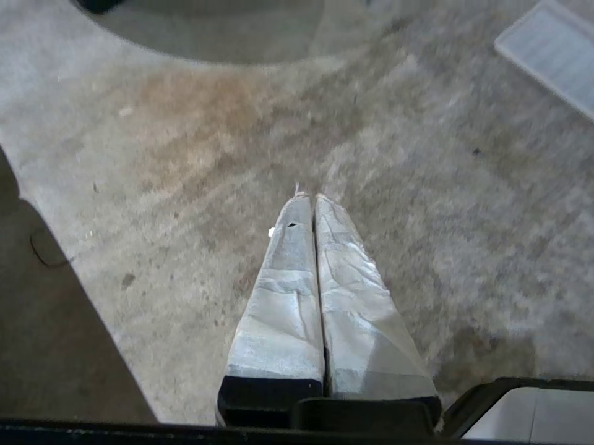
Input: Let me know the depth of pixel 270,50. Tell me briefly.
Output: About 0.854 meters.
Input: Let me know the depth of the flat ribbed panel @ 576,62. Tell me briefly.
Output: About 0.870 meters.
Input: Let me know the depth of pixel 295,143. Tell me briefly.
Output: About 0.778 meters.
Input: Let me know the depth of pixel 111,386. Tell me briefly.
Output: About 0.613 meters.
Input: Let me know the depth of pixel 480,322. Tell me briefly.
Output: About 0.678 meters.
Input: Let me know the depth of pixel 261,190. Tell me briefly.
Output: About 0.741 meters.
